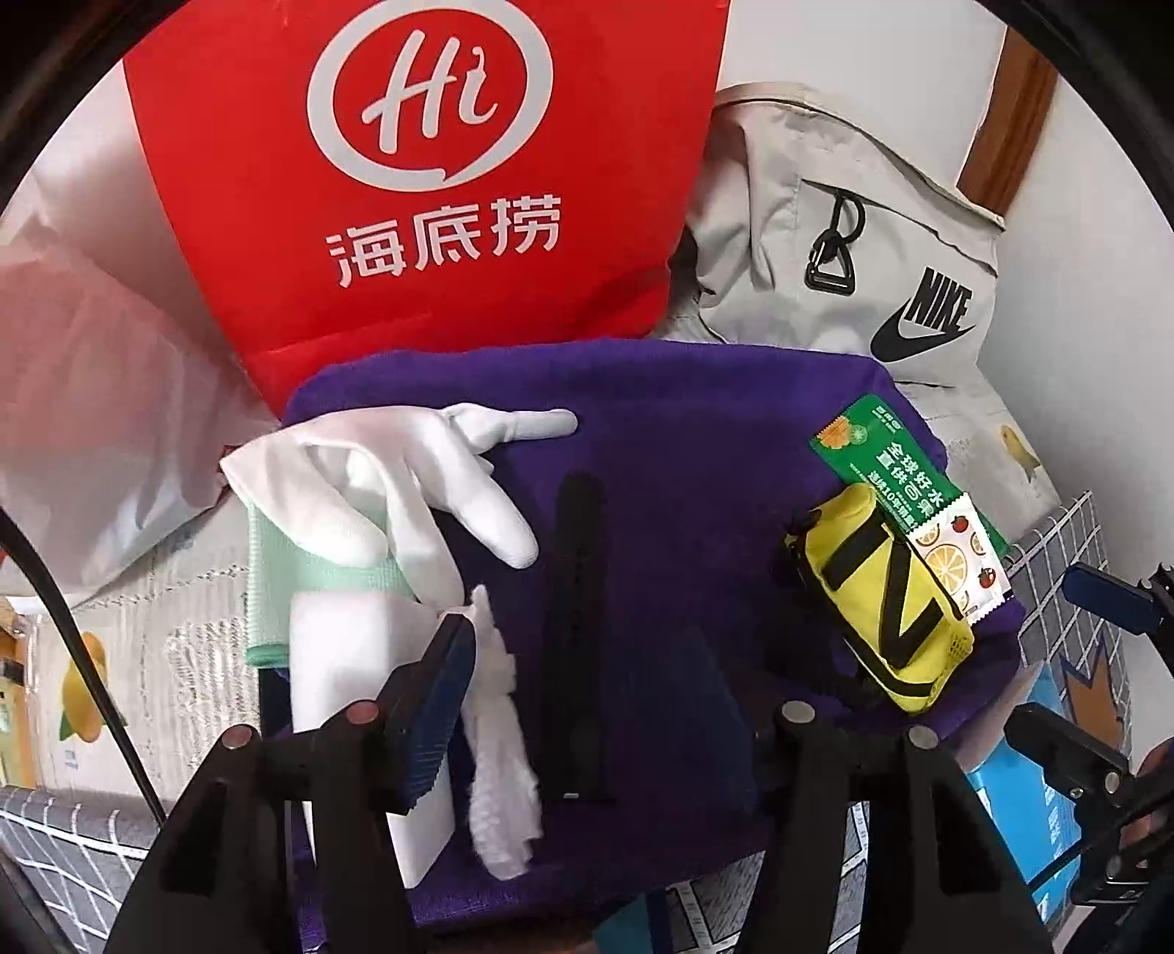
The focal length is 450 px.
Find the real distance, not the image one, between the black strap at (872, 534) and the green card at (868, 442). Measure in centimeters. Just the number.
6.9
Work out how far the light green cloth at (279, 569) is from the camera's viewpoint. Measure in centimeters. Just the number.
12.5
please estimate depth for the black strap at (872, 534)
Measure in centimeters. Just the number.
17.5
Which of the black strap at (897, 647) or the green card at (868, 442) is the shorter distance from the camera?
black strap
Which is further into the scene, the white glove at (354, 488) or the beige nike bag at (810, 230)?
beige nike bag
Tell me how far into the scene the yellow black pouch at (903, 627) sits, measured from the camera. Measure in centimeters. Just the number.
15.4
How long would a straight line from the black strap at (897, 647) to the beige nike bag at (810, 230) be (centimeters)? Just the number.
21.8
